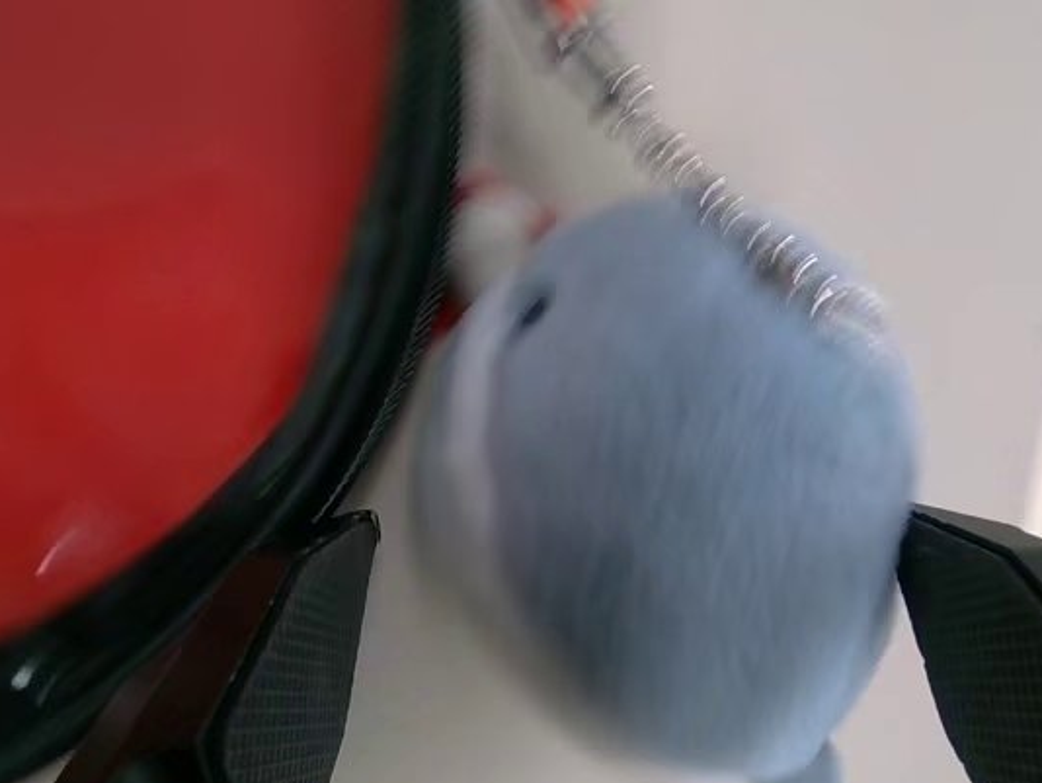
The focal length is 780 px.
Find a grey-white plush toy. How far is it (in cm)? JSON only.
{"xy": [695, 489], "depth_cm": 8.5}
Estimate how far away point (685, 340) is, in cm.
8.6
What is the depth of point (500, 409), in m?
0.092
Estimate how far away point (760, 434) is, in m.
0.085
